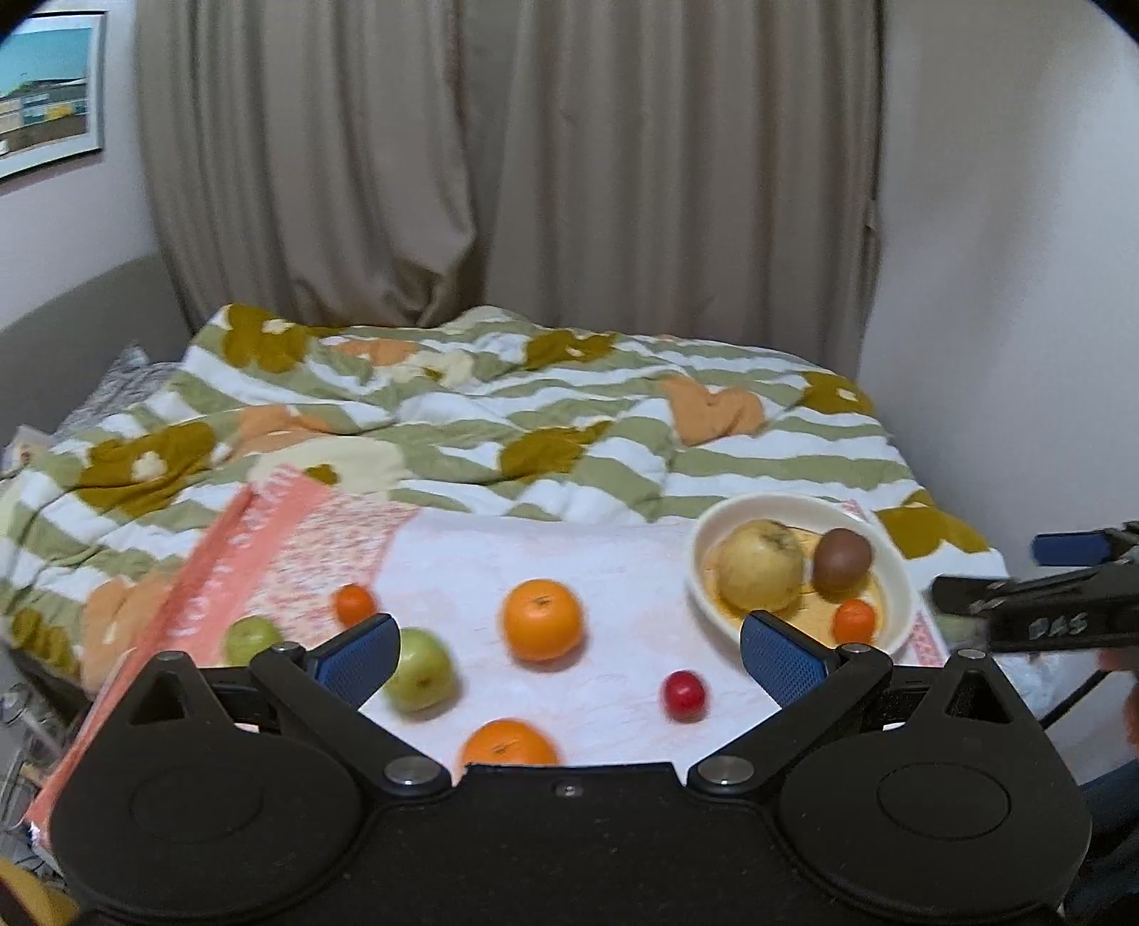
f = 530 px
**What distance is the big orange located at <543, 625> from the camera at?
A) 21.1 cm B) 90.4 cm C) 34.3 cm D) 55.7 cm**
C

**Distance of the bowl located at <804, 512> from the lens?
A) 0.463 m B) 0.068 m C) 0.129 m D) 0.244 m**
A

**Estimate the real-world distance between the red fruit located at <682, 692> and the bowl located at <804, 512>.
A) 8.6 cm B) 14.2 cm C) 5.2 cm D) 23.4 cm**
D

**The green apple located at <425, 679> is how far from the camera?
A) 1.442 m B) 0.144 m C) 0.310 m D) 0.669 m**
C

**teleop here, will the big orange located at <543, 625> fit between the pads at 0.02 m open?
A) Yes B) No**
B

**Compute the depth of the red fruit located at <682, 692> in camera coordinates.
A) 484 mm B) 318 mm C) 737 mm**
B

